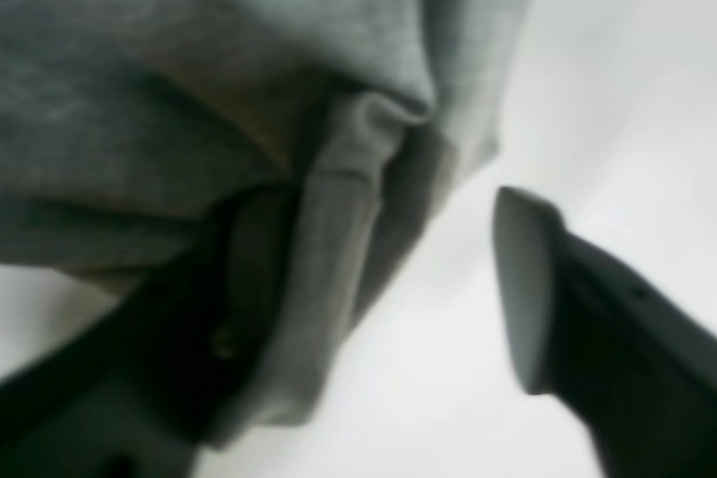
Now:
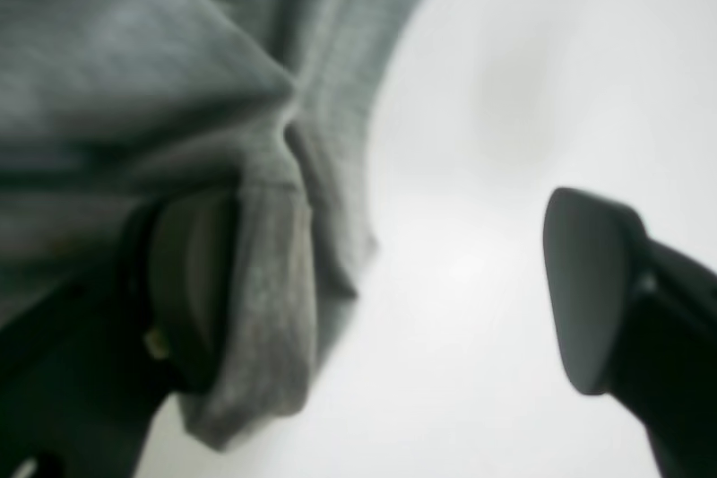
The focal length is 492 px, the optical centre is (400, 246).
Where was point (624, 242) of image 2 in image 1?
on the gripper
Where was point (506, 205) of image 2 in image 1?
[652, 145]
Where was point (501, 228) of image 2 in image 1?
[634, 173]
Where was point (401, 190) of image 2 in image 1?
[529, 91]
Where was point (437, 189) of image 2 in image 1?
[576, 101]
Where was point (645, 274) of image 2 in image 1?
on the gripper
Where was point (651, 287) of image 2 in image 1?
on the gripper
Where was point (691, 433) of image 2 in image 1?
on the gripper
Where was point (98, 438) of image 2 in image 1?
on the gripper
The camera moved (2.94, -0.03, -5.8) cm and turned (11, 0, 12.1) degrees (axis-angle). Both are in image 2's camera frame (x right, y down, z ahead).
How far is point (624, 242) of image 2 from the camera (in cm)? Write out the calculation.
In image 1: it moves with the camera, so can't triangulate
Estimated depth ≈ 7.6 cm
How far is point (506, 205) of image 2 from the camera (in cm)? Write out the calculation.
In image 1: (652, 145)
Lens distortion: small
With the camera's turn undone = (652, 145) rotated by (-11, 0, -12.1) degrees = (628, 191)
Parallax in x = 628 - 506 = 122 px
Pixels from centre = 628 - 400 = 228 px
Depth = (focal length × move right - pixels from centre × move ahead) / parallax = (492 × 2.94 - 228 × (-5.8)) / 122 = (1446.48 - (-1322.4)) / 122 = 2768.88 / 122 = 22.7 cm
